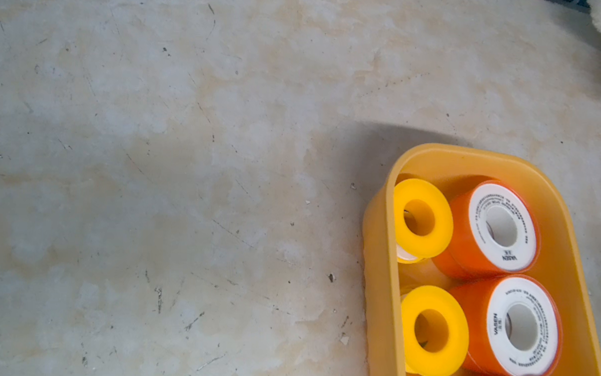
Q1. how far away is pixel (67, 166) from the camera in this shot
A1. 0.245 m.

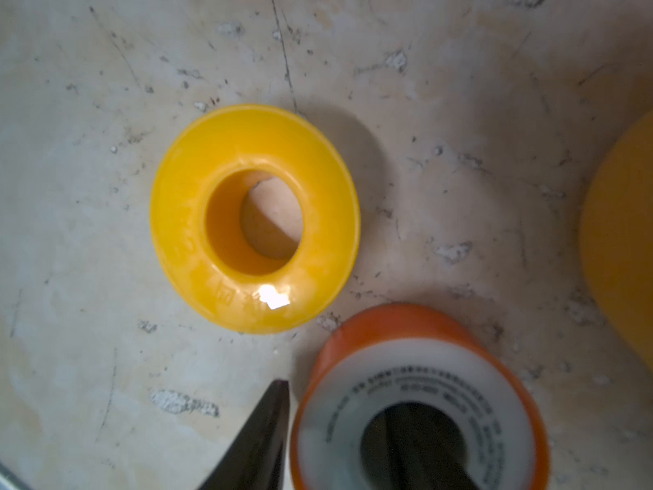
Q2. how far away is pixel (549, 230) from the camera in this shot
A2. 0.089 m.

